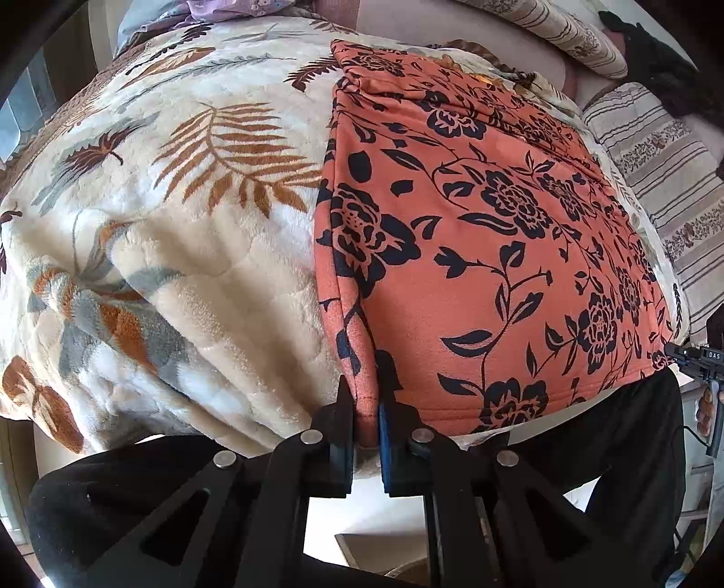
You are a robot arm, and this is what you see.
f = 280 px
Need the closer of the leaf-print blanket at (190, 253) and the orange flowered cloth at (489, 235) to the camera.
the leaf-print blanket
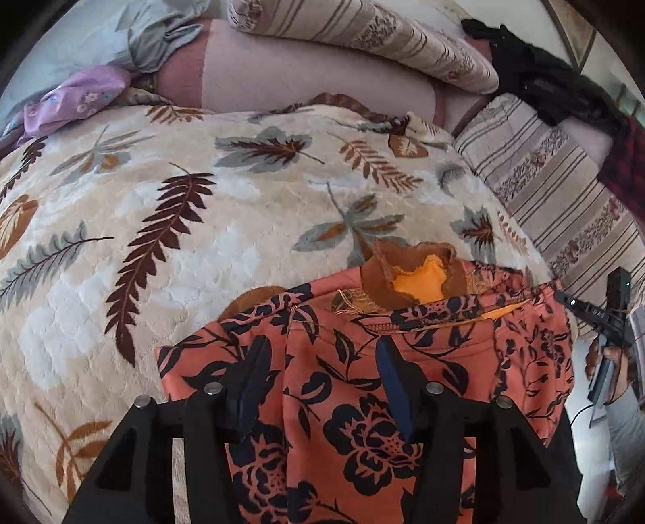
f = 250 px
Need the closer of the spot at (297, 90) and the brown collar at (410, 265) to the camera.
the brown collar at (410, 265)
